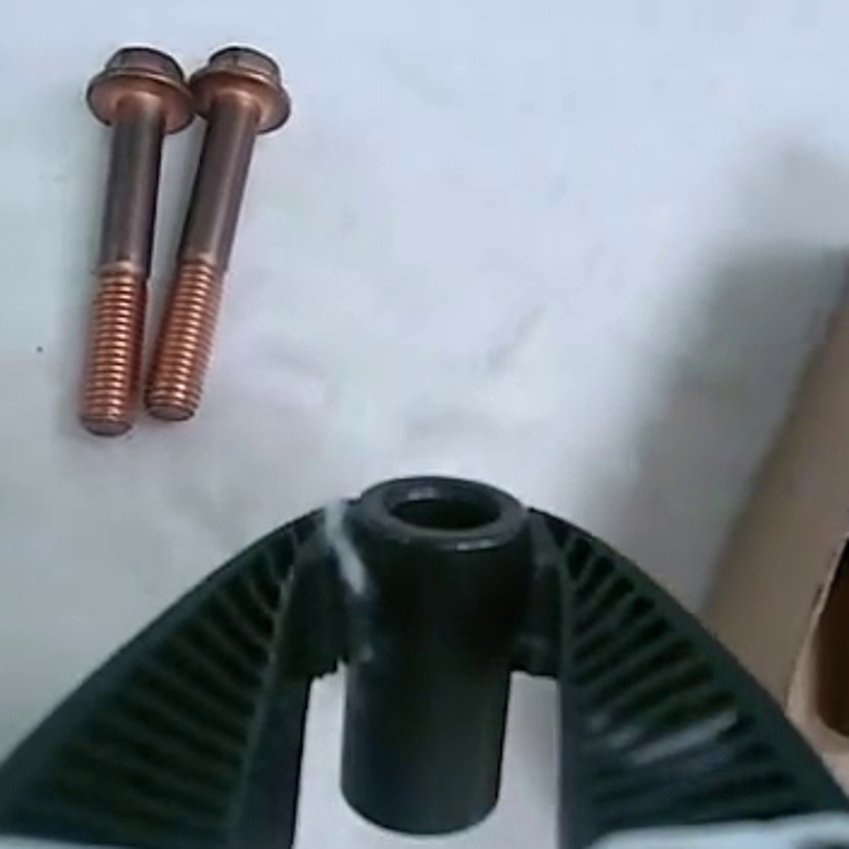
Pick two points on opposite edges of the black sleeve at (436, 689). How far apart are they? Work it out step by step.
Real size: about 4.2 cm
Edge pixels: (436, 479), (436, 835)
Apparent size = 835 - 479 = 356 px
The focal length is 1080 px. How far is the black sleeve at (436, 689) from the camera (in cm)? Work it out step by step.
Distance = focal length * real size / apparent size = 1080 * 4.2 / 356 = 12.7 cm
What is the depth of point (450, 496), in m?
0.130
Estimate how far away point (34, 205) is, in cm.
21.0
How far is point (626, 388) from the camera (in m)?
0.227
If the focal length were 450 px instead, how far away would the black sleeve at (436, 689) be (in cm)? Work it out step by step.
Distance = focal length * real size / apparent size = 450 * 4.2 / 356 = 5.3 cm
